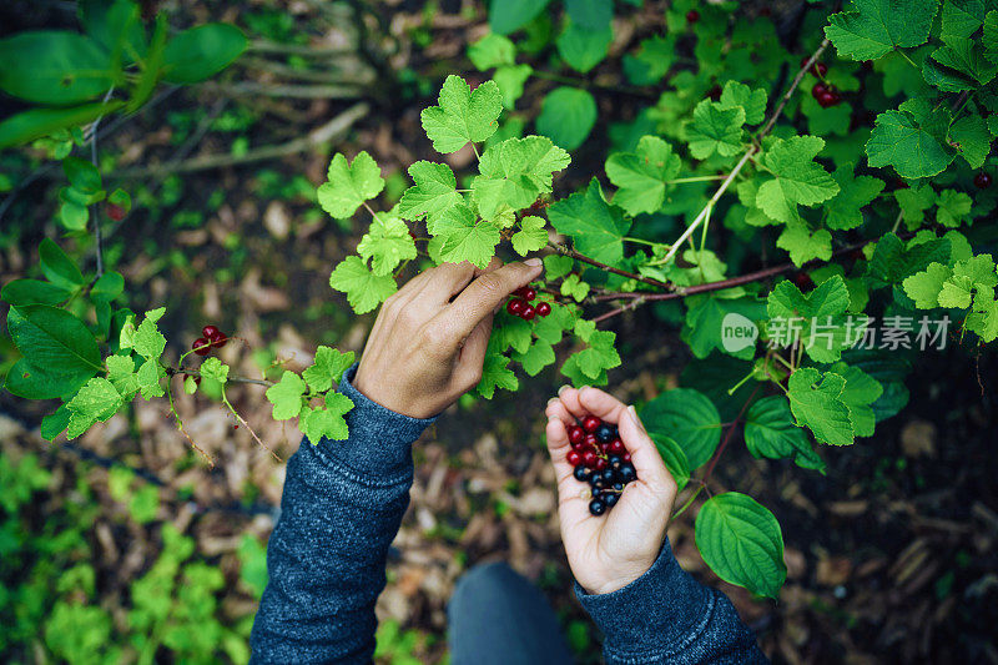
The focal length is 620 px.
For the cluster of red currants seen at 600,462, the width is five centimetres.
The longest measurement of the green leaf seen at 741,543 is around nine centimetres.
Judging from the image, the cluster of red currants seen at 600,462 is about eight centimetres long.
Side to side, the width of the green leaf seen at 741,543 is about six centimetres.
